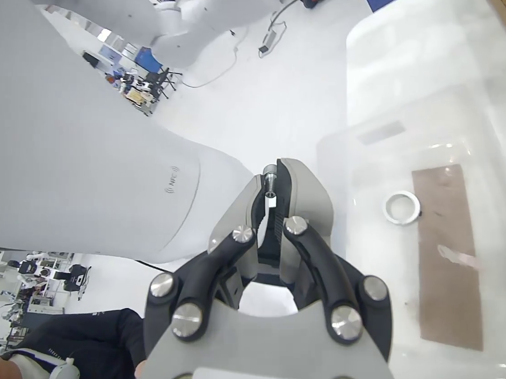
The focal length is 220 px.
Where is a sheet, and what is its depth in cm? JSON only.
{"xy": [448, 301], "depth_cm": 23.9}
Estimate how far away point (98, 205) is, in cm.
23.9
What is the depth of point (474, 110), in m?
0.29
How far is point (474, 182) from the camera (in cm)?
26.3
